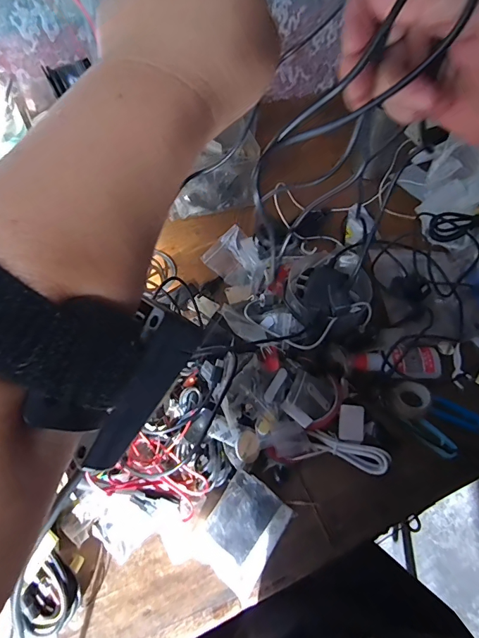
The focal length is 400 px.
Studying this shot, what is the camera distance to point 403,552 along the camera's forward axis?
998 millimetres

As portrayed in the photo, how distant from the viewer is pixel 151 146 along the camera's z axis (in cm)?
12.0

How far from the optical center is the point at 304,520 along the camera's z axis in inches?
14.82

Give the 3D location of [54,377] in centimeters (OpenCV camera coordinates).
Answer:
(-4.6, 1.5, 10.1)

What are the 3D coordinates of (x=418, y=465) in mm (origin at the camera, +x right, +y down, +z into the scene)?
(179, 147, 404)

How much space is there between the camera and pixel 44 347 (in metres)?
0.097

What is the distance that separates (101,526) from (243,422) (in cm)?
15.8

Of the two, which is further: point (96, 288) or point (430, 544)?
point (430, 544)

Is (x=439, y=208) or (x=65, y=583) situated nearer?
(x=65, y=583)

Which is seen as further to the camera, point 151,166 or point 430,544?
point 430,544

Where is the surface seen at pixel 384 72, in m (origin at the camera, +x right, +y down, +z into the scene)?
(0.070, -0.119, 0.194)

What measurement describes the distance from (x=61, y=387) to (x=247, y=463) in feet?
1.039

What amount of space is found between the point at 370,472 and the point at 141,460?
0.728ft

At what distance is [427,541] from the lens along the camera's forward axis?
101.7 cm

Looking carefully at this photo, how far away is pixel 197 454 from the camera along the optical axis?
387mm

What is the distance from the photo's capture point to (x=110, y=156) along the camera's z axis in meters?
0.112

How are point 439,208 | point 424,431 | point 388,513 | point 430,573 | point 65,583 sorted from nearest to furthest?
point 65,583
point 388,513
point 424,431
point 439,208
point 430,573

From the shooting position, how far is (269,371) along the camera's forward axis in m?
0.423

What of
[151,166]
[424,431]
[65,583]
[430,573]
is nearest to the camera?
[151,166]

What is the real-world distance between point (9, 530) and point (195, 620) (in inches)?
11.96

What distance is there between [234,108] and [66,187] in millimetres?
79

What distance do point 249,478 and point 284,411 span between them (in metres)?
0.075

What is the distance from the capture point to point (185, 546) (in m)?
0.353
